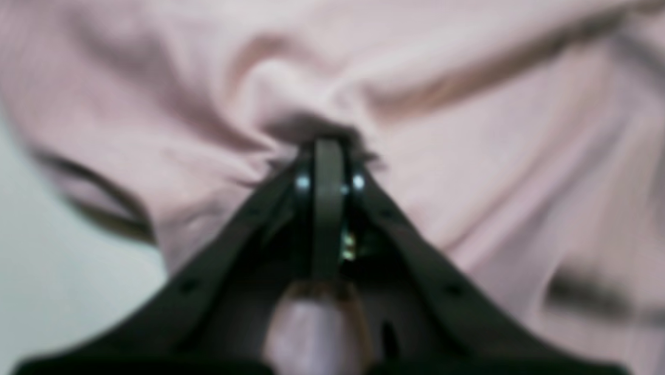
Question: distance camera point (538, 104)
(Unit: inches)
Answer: 6.0 inches

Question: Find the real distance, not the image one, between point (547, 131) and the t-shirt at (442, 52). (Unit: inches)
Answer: 2.4 inches

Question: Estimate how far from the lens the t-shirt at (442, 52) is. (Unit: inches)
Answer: 5.4 inches

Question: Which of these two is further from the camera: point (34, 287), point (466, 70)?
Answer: point (466, 70)

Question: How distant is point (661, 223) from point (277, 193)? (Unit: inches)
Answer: 7.7 inches

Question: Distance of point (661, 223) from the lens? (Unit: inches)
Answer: 6.6 inches

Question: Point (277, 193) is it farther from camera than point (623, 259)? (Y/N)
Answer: N

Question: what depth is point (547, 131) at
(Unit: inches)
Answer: 6.0 inches

